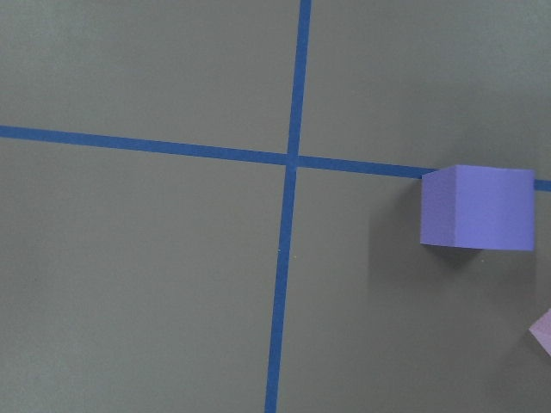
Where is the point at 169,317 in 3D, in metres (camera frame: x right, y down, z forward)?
(-0.085, 0.088, 0.319)

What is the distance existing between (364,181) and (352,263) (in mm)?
69

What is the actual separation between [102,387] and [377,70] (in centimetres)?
34.3

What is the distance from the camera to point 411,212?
0.333m

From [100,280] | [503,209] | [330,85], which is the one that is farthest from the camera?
[330,85]

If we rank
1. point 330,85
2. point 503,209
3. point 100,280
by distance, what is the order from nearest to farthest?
point 503,209 → point 100,280 → point 330,85

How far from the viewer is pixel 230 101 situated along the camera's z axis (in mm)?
336

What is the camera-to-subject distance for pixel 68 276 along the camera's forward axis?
1.045 feet

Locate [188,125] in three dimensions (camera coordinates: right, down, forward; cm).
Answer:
(-7.3, -6.9, 33.3)

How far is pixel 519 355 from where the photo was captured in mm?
326

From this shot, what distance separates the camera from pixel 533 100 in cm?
34.6

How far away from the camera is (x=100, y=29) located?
33.6 centimetres

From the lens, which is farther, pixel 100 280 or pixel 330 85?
pixel 330 85

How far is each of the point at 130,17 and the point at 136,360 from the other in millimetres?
284

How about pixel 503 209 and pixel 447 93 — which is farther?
pixel 447 93

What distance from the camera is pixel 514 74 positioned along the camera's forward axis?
1.139 feet

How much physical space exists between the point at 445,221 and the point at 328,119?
125 mm

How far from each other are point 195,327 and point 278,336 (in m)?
0.067

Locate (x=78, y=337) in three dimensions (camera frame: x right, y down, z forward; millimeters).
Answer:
(-155, 102, 315)

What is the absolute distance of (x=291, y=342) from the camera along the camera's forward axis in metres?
0.321

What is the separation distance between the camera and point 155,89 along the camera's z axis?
13.16 inches

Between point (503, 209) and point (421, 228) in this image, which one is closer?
point (503, 209)

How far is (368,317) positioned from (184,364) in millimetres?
152
